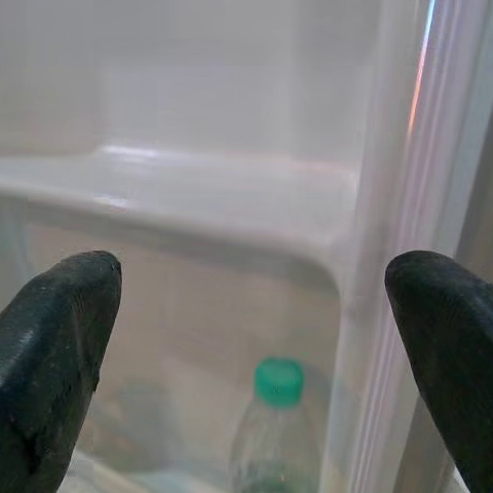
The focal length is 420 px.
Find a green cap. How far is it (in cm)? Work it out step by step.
Pixel: (278, 375)
Opposite edges: (279, 357), (279, 407)
Apparent span = 407 − 357 = 50 px
True span ≈ 2.8 cm
Distance = focal length × true span ÷ apparent span = 420 × 2.8 ÷ 50 = 23.5 cm
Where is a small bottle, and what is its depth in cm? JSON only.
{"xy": [273, 449], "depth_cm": 26.5}
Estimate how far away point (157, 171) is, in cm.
22.7
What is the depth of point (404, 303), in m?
0.091
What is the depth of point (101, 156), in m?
0.250
